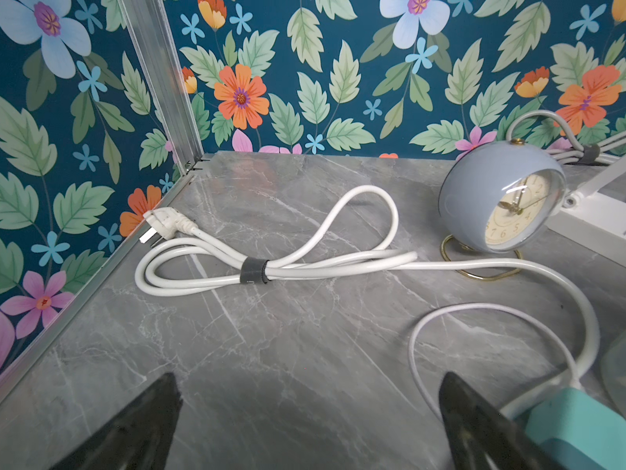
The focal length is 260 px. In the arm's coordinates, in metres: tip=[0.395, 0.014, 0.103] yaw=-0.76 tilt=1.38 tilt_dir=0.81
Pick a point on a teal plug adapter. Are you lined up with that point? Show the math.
Teal plug adapter: pixel (577, 429)
Spot straight below the gripper: (316, 462)
Gap right in the picture ≈ 0.123 m
Gap up in the picture ≈ 0.001 m
Picture right, in the arm's axes = (cos(yaw), sin(yaw)) = (cos(-0.76), sin(-0.76)) = (0.725, -0.689)
Picture up, in the arm's axes = (-sin(yaw), cos(yaw)) = (0.689, 0.725)
Move = gap right × picture right + gap up × picture up = 0.123 × (0.725, -0.689) + 0.001 × (0.689, 0.725) = (0.090, -0.084) m
Goal = tip + move = (0.395, 0.014) + (0.090, -0.084) = (0.485, -0.070) m
Length of the move = √(0.090² + (-0.084)²) = 0.123 m
Lined up (within 0.02 m)? 0.123 ≥ 0.02, so no
